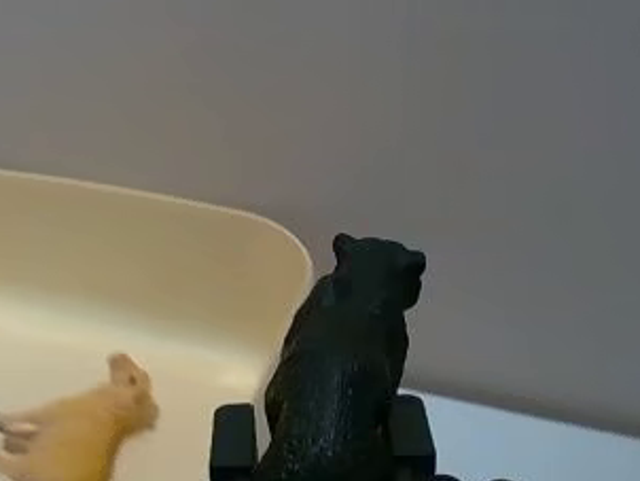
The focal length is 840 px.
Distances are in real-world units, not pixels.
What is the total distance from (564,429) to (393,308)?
241 millimetres

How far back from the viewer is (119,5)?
13.66 inches

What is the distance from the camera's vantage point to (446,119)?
333 millimetres

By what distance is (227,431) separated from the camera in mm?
162

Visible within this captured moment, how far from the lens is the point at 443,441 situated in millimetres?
374

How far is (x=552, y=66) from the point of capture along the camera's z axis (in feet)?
1.017

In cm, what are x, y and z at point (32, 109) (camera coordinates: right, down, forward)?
(-13.5, -6.2, 38.9)

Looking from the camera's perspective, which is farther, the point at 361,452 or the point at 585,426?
the point at 585,426

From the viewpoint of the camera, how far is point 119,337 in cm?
42.1

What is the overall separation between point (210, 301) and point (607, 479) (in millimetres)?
197

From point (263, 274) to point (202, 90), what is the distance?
88 mm

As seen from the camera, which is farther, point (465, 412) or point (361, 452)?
point (465, 412)

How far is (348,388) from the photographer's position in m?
0.156

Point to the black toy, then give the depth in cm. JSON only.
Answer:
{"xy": [338, 390], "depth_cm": 15.6}

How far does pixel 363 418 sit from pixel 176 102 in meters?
0.241

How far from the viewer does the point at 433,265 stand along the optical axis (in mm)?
372

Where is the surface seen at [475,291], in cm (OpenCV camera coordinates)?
(6.9, 2.3, 37.2)
